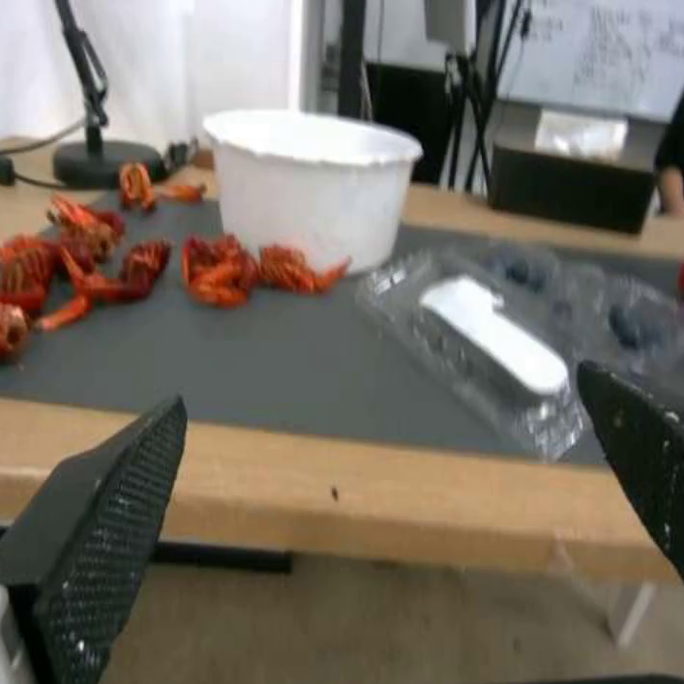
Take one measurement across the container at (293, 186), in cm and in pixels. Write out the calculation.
Physical span ≈ 18.1 cm
Edges: (215, 171), (401, 208)
Span in pixels = √((401 − 215)² + (208 − 171)²) = 190 px
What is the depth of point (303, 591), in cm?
118.0
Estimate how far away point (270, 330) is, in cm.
36.9
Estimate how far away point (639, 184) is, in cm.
68.1
